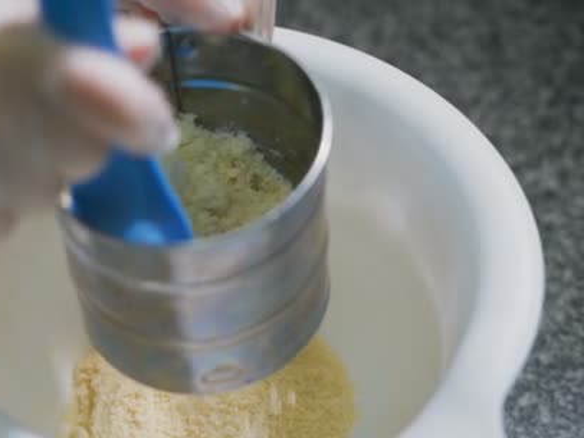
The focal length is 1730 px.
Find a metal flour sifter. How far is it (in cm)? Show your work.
Pixel: (227, 273)
Edges: (170, 391), (276, 51)
Apparent span = sqrt((276 - 170)^2 + (391 - 51)^2) = 356 px
Real span: about 12.8 cm
Depth = focal length * real span / apparent span = 1730 * 12.8 / 356 = 62.2 cm
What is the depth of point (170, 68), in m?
0.661
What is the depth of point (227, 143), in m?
0.683
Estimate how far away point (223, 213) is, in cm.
66.0
